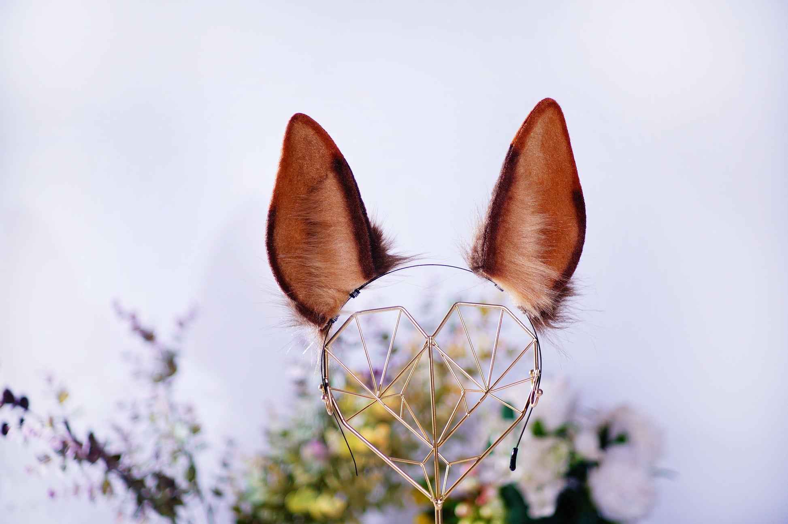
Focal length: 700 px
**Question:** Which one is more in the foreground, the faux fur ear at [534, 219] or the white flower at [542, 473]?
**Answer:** faux fur ear

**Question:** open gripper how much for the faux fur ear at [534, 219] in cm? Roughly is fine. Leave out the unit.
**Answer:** 6

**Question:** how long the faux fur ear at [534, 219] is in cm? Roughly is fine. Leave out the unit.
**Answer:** 14

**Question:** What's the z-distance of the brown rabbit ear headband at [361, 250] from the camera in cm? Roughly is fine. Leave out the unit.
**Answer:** 43

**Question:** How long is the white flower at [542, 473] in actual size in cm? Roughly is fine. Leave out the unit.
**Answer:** 7

